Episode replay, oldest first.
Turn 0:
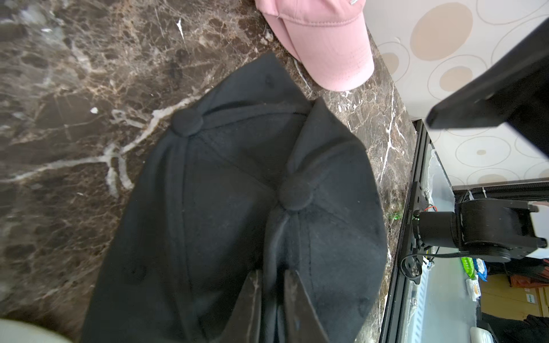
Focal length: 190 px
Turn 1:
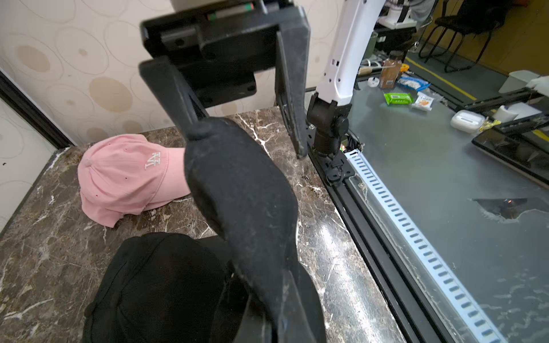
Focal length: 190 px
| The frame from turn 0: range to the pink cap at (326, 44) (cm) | 23.9 |
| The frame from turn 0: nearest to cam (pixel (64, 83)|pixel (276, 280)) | pixel (276, 280) |
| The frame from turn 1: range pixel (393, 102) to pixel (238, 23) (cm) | 68.3 |
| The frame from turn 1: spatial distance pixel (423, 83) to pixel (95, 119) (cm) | 110.7 |
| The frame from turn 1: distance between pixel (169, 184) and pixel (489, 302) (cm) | 60.3 |
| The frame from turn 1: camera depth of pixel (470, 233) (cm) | 36.7 |
